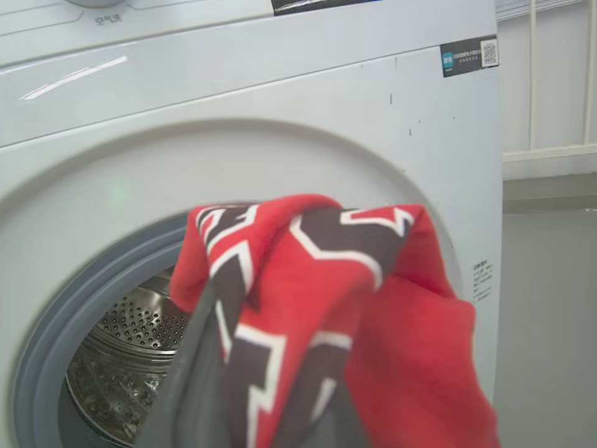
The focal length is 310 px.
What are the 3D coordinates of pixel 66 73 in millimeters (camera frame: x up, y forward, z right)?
(83, 151, -128)

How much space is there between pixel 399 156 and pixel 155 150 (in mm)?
186

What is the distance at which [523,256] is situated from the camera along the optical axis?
1192 millimetres

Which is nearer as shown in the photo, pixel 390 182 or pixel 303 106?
pixel 303 106

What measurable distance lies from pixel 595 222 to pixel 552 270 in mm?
434

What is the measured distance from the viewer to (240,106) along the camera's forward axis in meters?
0.194

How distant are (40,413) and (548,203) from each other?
187.0cm

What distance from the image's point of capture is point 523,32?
1504 millimetres

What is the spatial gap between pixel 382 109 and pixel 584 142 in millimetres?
1960

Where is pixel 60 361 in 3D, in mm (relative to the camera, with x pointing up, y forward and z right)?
(-101, 205, -173)

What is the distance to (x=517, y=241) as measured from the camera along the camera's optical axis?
4.206 feet

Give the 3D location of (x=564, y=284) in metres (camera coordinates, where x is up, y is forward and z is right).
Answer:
(-0.186, 1.029, 0.820)

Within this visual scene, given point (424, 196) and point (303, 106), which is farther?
point (424, 196)

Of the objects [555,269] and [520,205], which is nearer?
[555,269]

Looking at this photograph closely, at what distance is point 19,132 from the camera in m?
0.148

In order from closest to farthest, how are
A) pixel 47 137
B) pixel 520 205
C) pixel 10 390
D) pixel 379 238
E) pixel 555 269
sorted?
pixel 379 238
pixel 47 137
pixel 10 390
pixel 555 269
pixel 520 205

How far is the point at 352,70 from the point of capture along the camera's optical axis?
8.70 inches

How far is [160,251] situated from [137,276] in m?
0.024

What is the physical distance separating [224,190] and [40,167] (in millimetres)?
113

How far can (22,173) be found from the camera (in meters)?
0.154

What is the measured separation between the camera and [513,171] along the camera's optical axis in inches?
67.42

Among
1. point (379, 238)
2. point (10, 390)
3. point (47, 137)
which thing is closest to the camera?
point (379, 238)

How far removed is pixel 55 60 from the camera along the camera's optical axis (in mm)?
147
